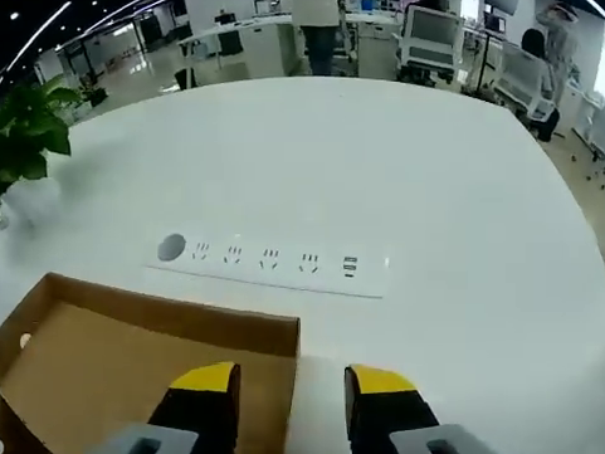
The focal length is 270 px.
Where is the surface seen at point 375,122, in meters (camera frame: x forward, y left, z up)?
(0.450, -0.135, 0.193)

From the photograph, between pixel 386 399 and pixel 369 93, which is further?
pixel 369 93

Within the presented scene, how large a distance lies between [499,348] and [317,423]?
18.9cm

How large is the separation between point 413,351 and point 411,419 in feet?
0.523

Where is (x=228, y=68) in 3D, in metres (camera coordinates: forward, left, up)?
(3.275, 1.027, 2.340)

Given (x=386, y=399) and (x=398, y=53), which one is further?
(x=398, y=53)

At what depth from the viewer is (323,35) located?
1.841m

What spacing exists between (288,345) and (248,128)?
1.316 feet

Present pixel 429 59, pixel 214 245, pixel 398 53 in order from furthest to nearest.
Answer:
pixel 398 53 > pixel 429 59 > pixel 214 245

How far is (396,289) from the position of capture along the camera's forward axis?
0.792 feet

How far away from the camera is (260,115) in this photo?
496 millimetres

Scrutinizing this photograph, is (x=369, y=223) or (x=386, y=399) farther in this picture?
(x=369, y=223)

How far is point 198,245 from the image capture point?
0.958ft

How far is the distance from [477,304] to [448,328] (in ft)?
0.151

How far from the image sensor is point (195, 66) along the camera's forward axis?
11.788ft

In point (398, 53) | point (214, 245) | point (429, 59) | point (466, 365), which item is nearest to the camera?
point (466, 365)

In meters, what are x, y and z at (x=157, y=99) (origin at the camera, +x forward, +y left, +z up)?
(0.695, 0.454, 0.423)

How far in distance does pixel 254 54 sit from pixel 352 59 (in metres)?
1.016

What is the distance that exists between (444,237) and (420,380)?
0.164 metres

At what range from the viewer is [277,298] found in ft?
0.800

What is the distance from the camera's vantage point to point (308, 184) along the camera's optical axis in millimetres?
345

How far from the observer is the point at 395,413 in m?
0.067

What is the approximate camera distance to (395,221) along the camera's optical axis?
296 mm
